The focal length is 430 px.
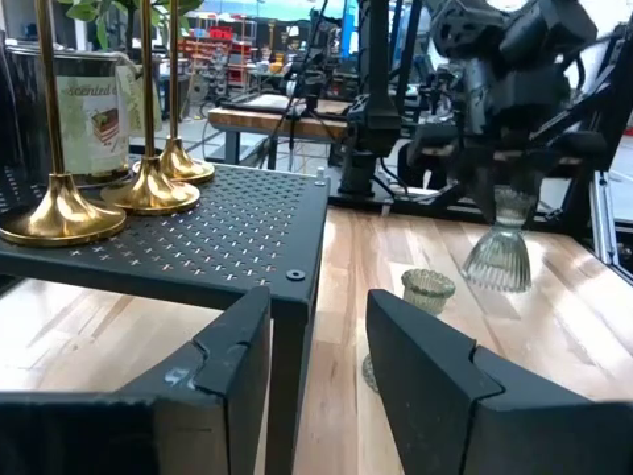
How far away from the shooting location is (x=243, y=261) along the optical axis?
23.9cm

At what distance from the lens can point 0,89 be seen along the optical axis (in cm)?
29.0

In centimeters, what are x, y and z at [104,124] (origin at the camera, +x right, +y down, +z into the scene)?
(-15.9, -8.5, 30.9)

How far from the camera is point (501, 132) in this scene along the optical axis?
1.547 ft

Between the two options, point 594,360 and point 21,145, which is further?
point 594,360

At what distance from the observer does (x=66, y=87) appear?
0.920 feet

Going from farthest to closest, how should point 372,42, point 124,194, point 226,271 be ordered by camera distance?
point 372,42 → point 124,194 → point 226,271

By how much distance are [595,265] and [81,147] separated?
768 millimetres

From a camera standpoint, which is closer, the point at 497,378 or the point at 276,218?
the point at 497,378

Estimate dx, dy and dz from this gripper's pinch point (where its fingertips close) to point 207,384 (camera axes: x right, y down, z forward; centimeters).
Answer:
(-1.7, 0.1, -5.0)

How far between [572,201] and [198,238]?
2.573ft

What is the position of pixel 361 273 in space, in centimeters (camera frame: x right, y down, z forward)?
(6.1, 5.0, 59.9)

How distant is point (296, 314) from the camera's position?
209 mm

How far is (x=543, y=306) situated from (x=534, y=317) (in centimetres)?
3.9

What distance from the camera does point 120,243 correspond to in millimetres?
243

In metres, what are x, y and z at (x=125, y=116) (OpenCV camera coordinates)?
(-0.148, -0.094, 0.320)

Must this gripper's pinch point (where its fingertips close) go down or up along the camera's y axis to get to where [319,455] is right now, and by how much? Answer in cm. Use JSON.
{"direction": "down", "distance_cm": 14.3}

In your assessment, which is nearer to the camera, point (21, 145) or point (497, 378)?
point (497, 378)

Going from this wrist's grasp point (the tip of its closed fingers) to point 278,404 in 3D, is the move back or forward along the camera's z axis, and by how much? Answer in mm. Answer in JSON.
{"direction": "forward", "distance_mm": 121}

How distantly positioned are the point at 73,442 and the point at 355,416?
0.357 meters

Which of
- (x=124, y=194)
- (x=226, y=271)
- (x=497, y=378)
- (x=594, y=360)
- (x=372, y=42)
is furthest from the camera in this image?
(x=372, y=42)

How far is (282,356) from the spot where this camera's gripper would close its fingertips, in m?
0.118

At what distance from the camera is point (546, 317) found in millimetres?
555

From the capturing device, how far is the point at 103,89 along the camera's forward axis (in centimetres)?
29.7

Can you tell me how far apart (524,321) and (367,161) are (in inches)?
14.85

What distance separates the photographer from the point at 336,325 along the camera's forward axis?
18.89 inches
